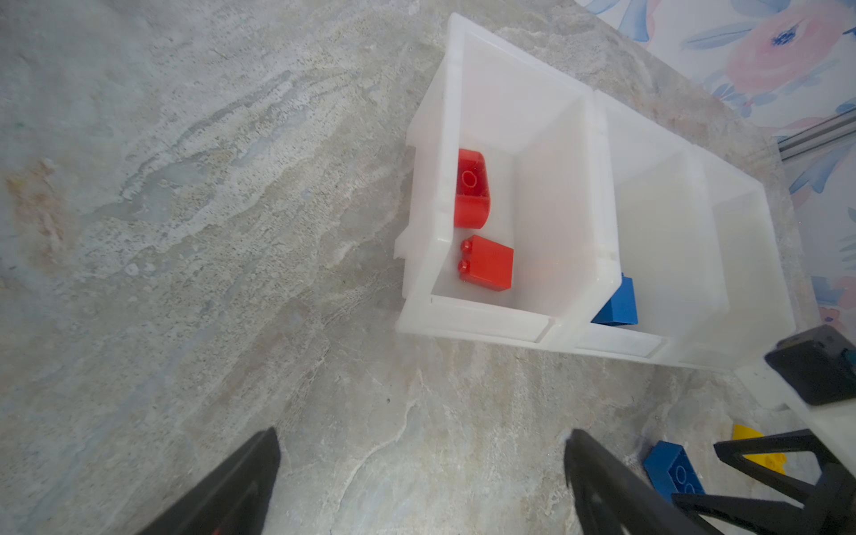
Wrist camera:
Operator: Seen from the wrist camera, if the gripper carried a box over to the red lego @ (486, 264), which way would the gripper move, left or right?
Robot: Right
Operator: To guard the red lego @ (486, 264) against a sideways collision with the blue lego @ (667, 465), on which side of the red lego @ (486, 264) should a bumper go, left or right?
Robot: Right
